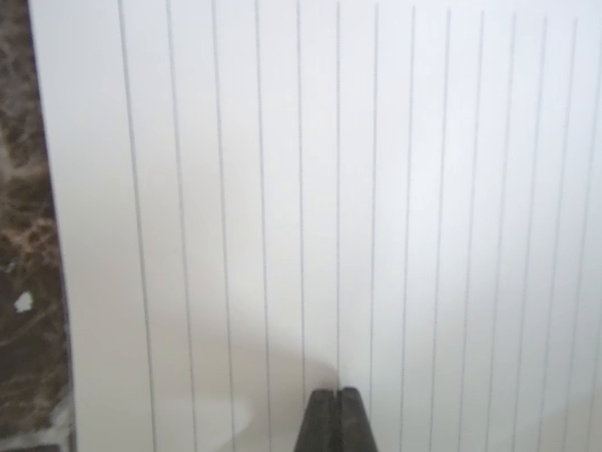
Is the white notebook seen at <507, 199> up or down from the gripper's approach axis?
up

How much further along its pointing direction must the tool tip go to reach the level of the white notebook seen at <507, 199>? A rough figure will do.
3 centimetres

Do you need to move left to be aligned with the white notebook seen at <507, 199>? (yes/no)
no

